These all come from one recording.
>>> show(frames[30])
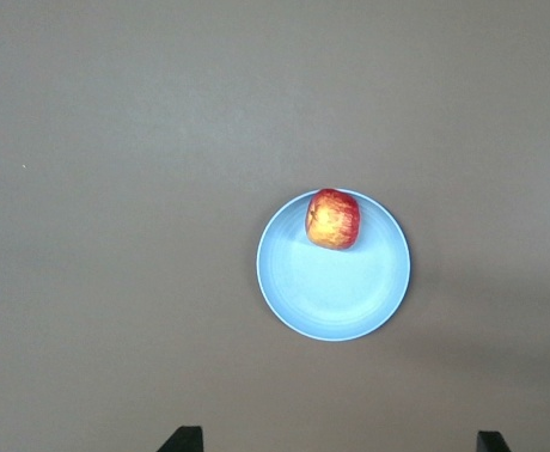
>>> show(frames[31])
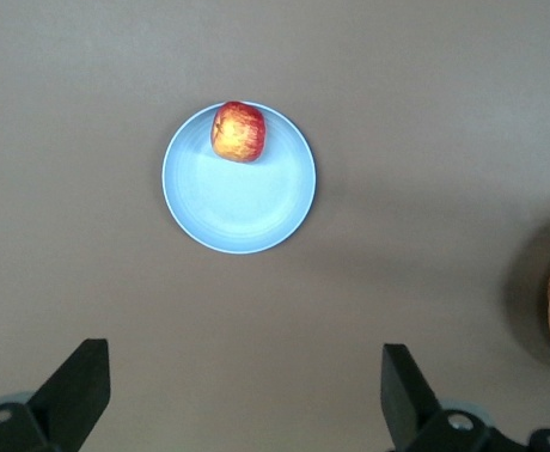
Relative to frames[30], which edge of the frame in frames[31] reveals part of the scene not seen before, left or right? right
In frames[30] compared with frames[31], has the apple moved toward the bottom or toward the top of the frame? toward the bottom
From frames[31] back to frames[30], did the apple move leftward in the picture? no
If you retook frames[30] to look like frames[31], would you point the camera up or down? down
